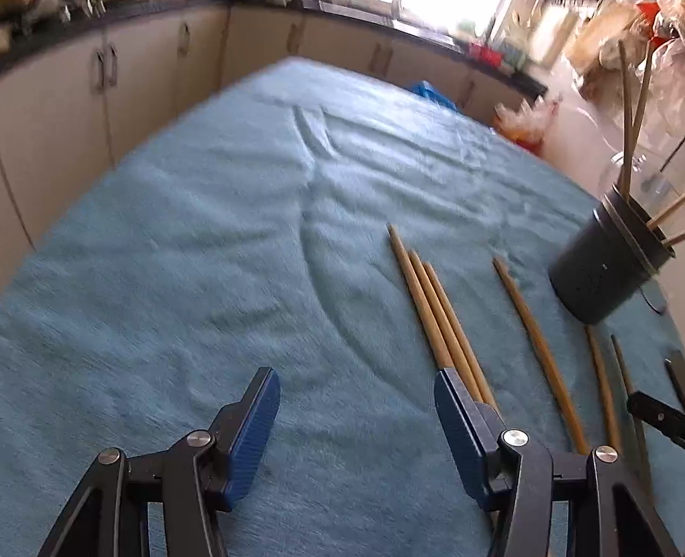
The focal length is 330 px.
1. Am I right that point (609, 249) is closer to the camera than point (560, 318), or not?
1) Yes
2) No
1) Yes
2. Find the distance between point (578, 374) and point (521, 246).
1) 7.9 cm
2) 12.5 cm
2) 12.5 cm
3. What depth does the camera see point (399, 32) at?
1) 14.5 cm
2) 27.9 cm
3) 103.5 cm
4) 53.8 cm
3) 103.5 cm
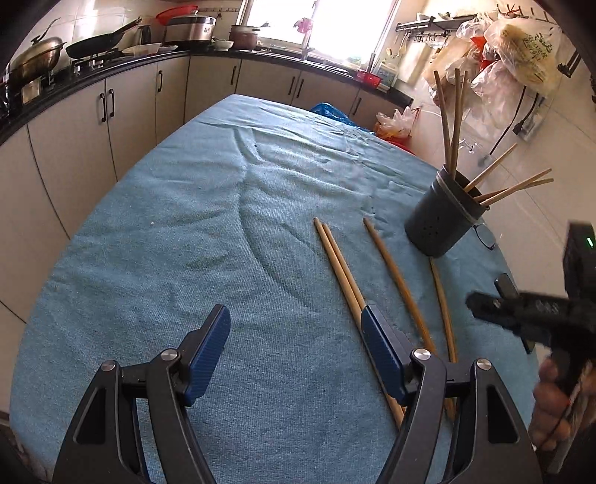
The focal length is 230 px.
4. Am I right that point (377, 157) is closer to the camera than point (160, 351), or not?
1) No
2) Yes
1) No
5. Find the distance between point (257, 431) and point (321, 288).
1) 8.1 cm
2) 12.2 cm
2) 12.2 cm
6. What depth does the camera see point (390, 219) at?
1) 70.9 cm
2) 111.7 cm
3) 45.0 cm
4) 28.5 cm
4) 28.5 cm
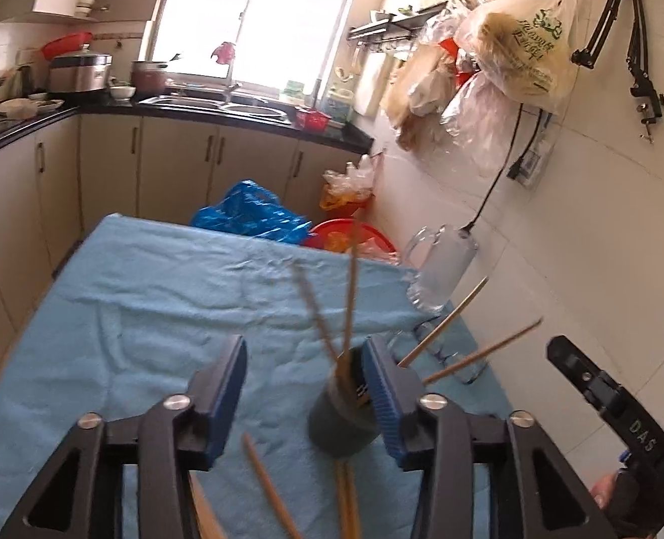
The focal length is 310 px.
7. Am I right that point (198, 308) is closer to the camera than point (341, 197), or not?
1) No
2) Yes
2) Yes
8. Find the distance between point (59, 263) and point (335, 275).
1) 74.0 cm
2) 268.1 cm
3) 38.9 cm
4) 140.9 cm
4) 140.9 cm
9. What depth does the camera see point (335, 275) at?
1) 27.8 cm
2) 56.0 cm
2) 56.0 cm
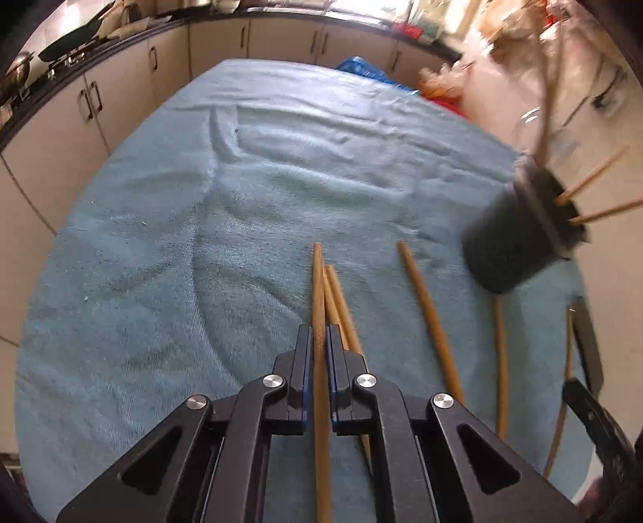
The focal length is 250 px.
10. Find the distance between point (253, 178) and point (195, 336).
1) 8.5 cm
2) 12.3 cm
2) 12.3 cm
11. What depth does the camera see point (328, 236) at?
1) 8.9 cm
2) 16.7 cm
2) 16.7 cm
